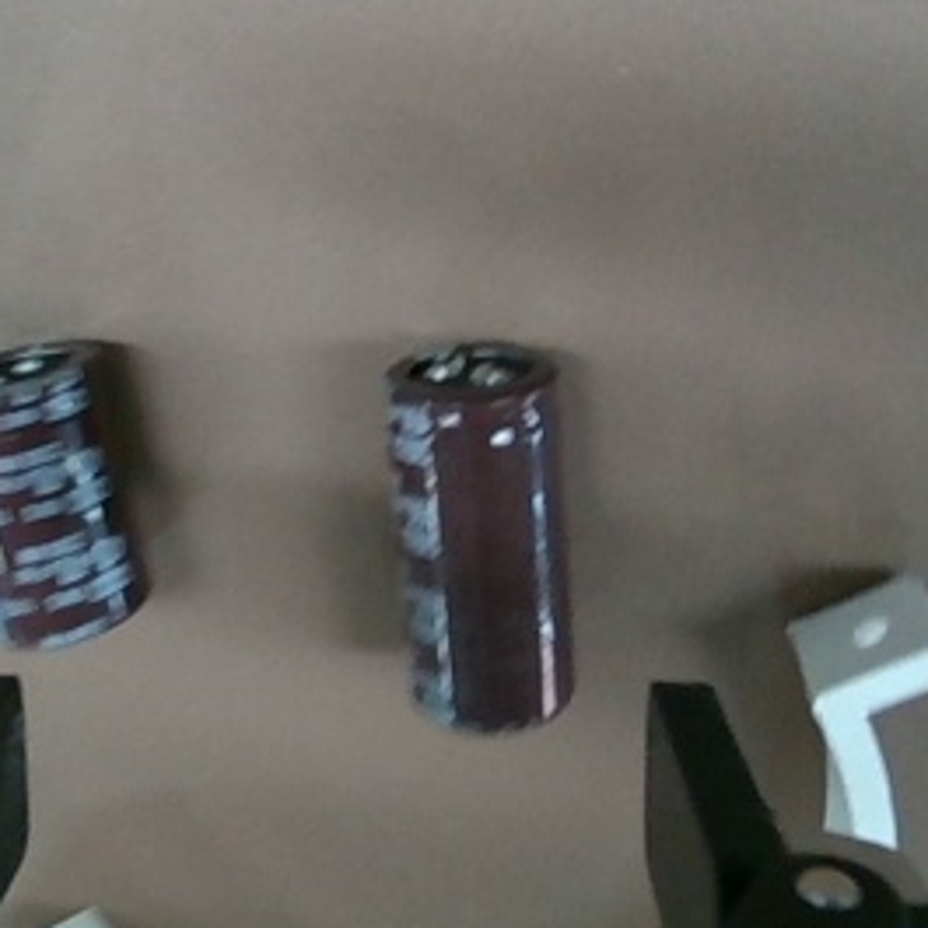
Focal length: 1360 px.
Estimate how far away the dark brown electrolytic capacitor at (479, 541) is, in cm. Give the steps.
True size ≈ 6.6 cm
Edge pixels: (468, 344), (491, 728)
Size in the image = √((491 - 468)² + (728 - 344)²) = 385 px
Depth = focal length · true size / size in the image = 1360 · 6.6 / 385 = 23.3 cm
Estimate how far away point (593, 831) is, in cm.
26.6
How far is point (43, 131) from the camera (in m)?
0.236
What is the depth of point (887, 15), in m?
0.227
